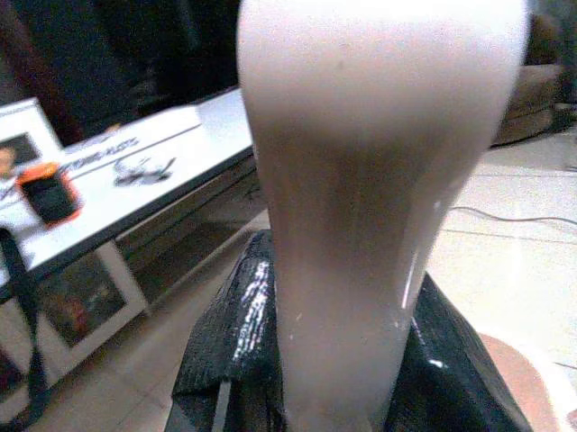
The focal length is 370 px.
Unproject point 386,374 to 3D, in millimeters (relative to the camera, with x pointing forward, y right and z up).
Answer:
(58, 15, -25)

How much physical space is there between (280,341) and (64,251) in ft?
1.67

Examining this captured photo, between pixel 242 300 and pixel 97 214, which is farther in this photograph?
pixel 97 214

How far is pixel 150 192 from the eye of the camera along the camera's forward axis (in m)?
0.58

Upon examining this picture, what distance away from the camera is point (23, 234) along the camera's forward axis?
1.785 feet

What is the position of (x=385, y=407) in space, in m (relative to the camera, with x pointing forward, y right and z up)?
(0.062, 0.016, -0.033)

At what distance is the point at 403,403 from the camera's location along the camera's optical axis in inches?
2.30

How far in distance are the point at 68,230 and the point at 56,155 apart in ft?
1.27

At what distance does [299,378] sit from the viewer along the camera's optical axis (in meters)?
0.06

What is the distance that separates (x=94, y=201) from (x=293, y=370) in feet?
2.14

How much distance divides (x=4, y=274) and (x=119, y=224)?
5.66 inches

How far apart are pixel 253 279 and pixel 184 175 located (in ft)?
1.93

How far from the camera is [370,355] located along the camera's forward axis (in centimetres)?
5.6

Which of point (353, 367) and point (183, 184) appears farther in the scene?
point (183, 184)

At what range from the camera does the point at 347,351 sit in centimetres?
5.6

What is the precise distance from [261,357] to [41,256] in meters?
0.53

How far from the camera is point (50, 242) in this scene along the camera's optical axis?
0.50 m

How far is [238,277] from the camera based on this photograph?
0.225 ft

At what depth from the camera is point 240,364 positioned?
2.12 inches

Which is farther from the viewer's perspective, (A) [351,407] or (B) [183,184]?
(B) [183,184]

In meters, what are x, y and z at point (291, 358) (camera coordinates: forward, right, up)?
(0.061, 0.000, -0.024)
